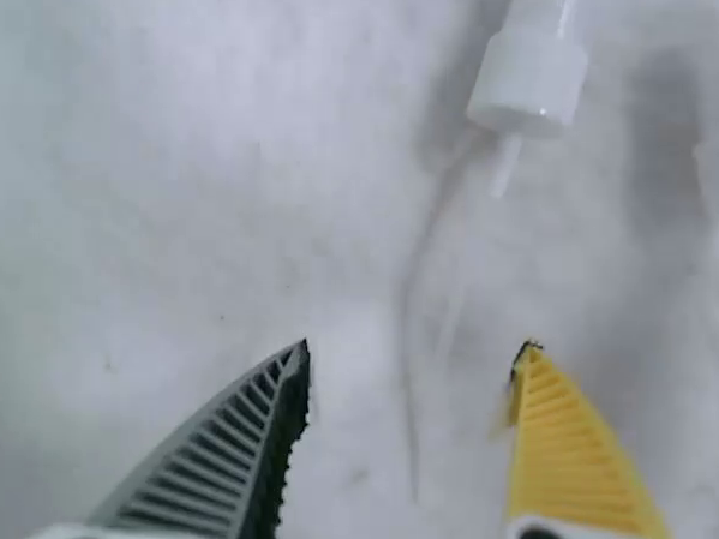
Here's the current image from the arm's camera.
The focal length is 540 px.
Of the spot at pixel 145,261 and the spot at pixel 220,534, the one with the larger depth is the spot at pixel 145,261.
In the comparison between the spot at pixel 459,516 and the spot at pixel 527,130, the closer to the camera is the spot at pixel 527,130.
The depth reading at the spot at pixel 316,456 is 5.9 in.
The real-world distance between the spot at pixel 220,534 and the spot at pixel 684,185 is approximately 5.1 in.
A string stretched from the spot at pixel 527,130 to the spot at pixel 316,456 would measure 4.0 in.
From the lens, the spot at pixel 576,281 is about 5.4 in away.
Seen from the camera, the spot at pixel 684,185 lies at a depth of 5.3 in.
